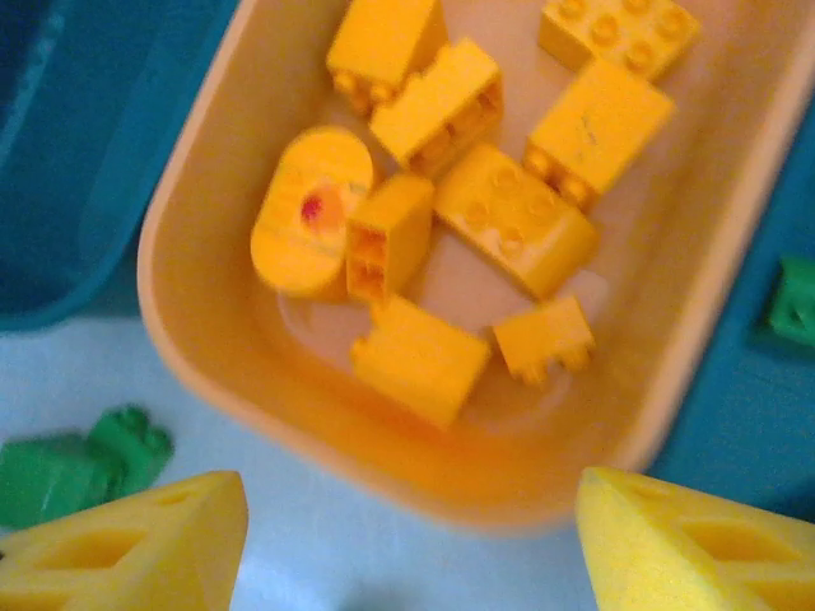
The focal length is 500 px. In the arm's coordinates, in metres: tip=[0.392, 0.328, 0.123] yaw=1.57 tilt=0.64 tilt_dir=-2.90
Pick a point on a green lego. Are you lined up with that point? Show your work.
Green lego: at (122, 432)
Going straight down, the gripper lands at: (450, 444)
Error right in the image ~ -0.139 m
Error up in the image ~ 0.002 m
Image right, in the arm's axes = (cos(yaw), sin(yaw)) = (cos(1.57), sin(1.57)) = (0.001, 1.000)
Image up, in the arm's axes = (-sin(yaw), cos(yaw)) = (-1.000, 0.001)
Move = error right * image right + error up * image up = -0.139 * (0.001, 1.000) + 0.002 * (-1.000, 0.001) = (-0.002, -0.139) m
New position = tip + move = (0.392, 0.328) + (-0.002, -0.139) = (0.390, 0.189) m
Length of the move = sqrt((-0.002)**2 + (-0.139)**2) = 0.139 m
Lined up (within 0.02 m)? 0.139 >= 0.02, so no
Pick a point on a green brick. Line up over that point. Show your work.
Green brick: at (791, 321)
Going straight down, the gripper lands at: (450, 444)
Error right in the image ~ 0.105 m
Error up in the image ~ 0.039 m
Image right, in the arm's axes = (cos(yaw), sin(yaw)) = (cos(1.57), sin(1.57)) = (0.001, 1.000)
Image up, in the arm's axes = (-sin(yaw), cos(yaw)) = (-1.000, 0.001)
Move = error right * image right + error up * image up = 0.105 * (0.001, 1.000) + 0.039 * (-1.000, 0.001) = (-0.039, 0.105) m
New position = tip + move = (0.392, 0.328) + (-0.039, 0.105) = (0.353, 0.433) m
Length of the move = sqrt((-0.039)**2 + 0.105**2) = 0.112 m
Lined up before the move (within 0.02 m)? 0.112 >= 0.02, so no
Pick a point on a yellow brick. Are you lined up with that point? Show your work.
Yellow brick: at (446, 108)
Going straight down, the gripper lands at: (450, 444)
Error right in the image ~ 0.003 m
Error up in the image ~ 0.117 m
Image right, in the arm's axes = (cos(yaw), sin(yaw)) = (cos(1.57), sin(1.57)) = (0.001, 1.000)
Image up, in the arm's axes = (-sin(yaw), cos(yaw)) = (-1.000, 0.001)
Move = error right * image right + error up * image up = 0.003 * (0.001, 1.000) + 0.117 * (-1.000, 0.001) = (-0.117, 0.003) m
New position = tip + move = (0.392, 0.328) + (-0.117, 0.003) = (0.275, 0.331) m
Length of the move = sqrt((-0.117)**2 + 0.003**2) = 0.117 m
Lined up (within 0.02 m)? 0.117 >= 0.02, so no
